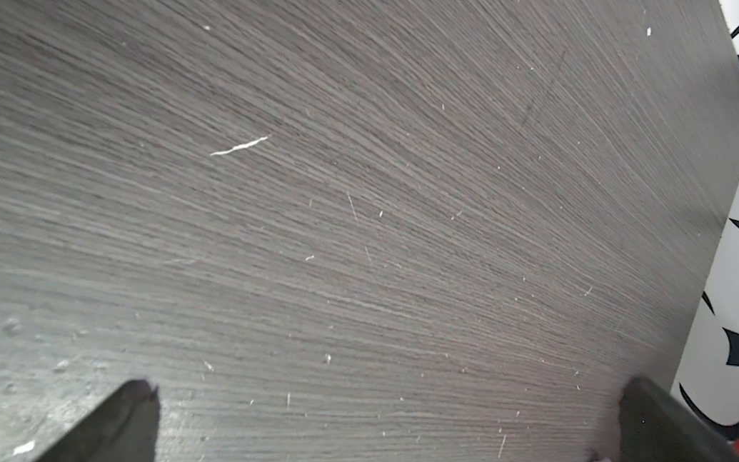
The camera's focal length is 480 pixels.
> Compute the depth of the spot at (90,395) in camera coordinates.
~18 centimetres.
> Out of the spot at (485,67) and the spot at (607,226), which is closer in?
The spot at (485,67).
> Compute the depth of the spot at (444,420) in camera coordinates.
~33 centimetres.
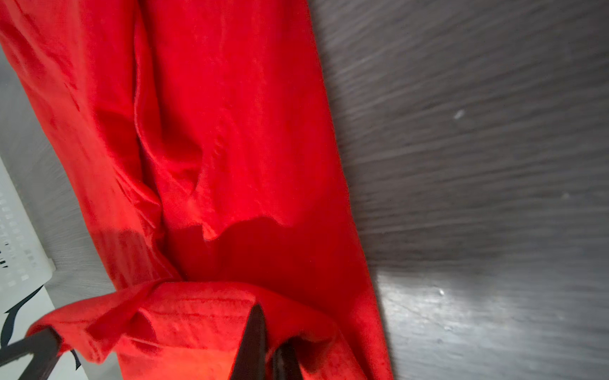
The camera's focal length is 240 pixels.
> Compute the depth of the spot at (19,10) in camera coordinates.
~15 centimetres.
> Out of the spot at (524,302) and the spot at (96,174), which is closer in?
The spot at (524,302).
> Compute the depth of the spot at (410,130) in camera coordinates.
~8 centimetres.
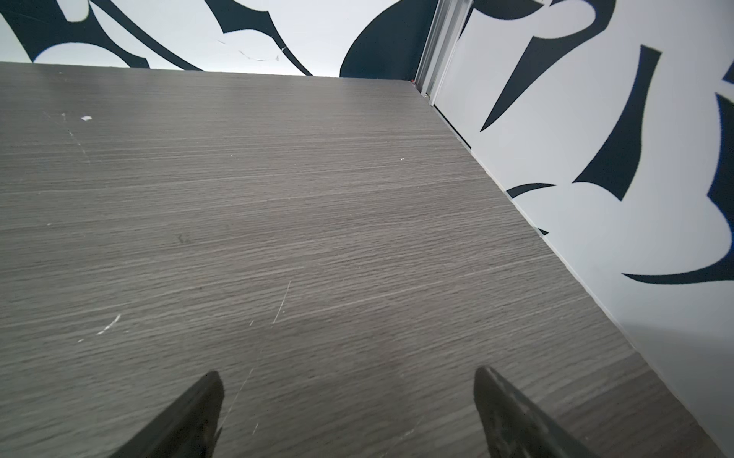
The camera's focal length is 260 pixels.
> Compute the depth of the spot at (109,179) in camera coordinates.
~21 centimetres.
> Compute the depth of the spot at (438,149) in camera coordinates.
~32 centimetres.
